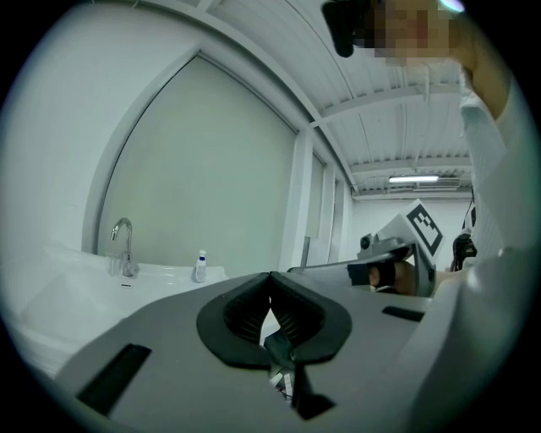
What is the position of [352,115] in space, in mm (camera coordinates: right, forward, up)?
(1131, 1293, 1375)

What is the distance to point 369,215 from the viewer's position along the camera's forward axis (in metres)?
2.987

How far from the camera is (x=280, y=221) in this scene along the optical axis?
1282 mm

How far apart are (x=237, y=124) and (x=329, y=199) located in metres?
1.712

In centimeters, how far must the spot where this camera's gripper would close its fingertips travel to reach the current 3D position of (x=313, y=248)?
204.6

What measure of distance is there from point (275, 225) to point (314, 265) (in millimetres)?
1180

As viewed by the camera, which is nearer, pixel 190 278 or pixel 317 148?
pixel 190 278

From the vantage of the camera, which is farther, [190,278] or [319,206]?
[319,206]

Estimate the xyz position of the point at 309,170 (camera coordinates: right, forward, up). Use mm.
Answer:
(478, 1423, 537)

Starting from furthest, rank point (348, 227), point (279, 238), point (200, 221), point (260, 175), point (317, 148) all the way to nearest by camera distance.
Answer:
point (348, 227) > point (317, 148) > point (279, 238) > point (260, 175) > point (200, 221)

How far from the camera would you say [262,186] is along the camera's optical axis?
1.108 m

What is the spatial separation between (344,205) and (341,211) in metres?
0.153

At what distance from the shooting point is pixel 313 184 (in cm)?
181.8

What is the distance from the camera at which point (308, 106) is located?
1.197 metres

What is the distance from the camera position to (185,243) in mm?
675

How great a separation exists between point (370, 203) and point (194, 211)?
4.042 meters

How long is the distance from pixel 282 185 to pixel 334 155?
4.929ft

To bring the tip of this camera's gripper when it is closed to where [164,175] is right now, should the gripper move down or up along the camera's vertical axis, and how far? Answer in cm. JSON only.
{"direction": "up", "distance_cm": 28.0}

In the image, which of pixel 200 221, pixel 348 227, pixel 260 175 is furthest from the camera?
pixel 348 227

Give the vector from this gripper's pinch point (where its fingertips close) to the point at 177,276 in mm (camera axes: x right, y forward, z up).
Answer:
(-445, 391, -236)

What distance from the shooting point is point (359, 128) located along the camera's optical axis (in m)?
1.462

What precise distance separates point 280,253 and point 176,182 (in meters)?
1.093

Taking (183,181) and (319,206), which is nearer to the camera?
(183,181)

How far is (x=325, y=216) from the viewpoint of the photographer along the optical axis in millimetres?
1955

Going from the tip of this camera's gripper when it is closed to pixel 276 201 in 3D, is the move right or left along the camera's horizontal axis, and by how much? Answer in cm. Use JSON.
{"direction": "right", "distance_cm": 6.5}

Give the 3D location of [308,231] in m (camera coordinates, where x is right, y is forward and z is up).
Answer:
(0.559, 1.745, -0.220)

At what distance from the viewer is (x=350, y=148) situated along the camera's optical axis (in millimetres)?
1923
